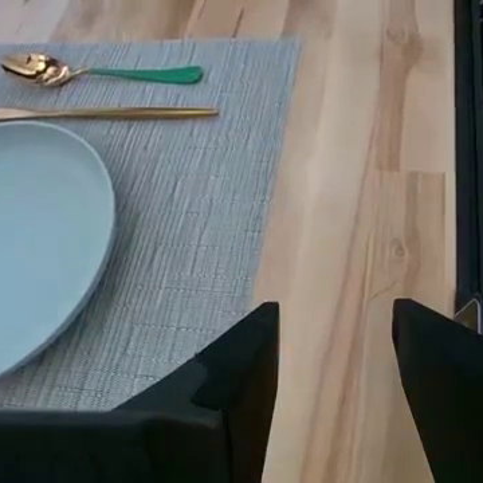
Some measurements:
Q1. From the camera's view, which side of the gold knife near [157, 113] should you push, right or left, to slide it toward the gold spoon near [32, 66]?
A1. Right.

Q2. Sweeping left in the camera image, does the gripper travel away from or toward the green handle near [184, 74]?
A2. Toward.

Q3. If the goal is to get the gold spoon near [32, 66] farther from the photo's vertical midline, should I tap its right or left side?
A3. Right.

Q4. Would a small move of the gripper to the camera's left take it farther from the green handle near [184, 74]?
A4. No.

